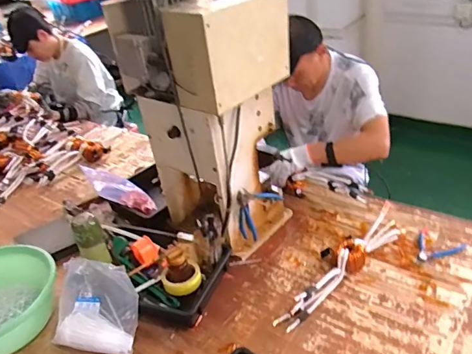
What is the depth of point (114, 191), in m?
1.284
